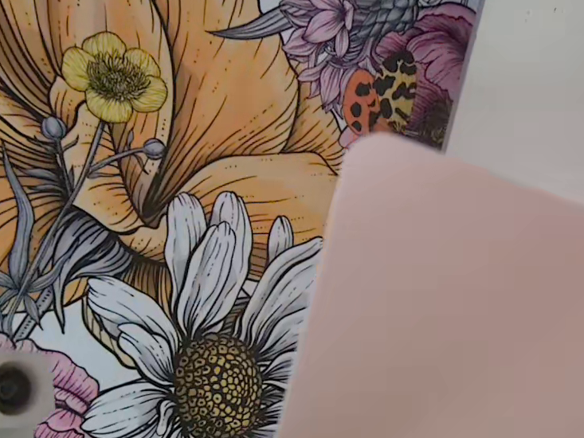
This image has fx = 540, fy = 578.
Would you say point (89, 309) sits under 30 inches away from the camera? Return a boolean.
Answer: true
Which one is farther, camera-wise: point (146, 61) or point (523, 20)? Answer in a sentence.
Answer: Between point (146, 61) and point (523, 20), the greater distance from the camera belongs to point (146, 61).
Say which is nearer to the lens: point (238, 382) or point (565, 61). Answer in a sentence.
Answer: Between point (238, 382) and point (565, 61), the one that comes first in depth is point (565, 61).
Point (401, 118) is how far from the camera? Round it. Tell me briefly.
Answer: The depth of point (401, 118) is 21 inches.
camera to point (47, 76) distance pls
Round it. Tell me briefly.
Answer: The distance from the camera to point (47, 76) is 19 inches.
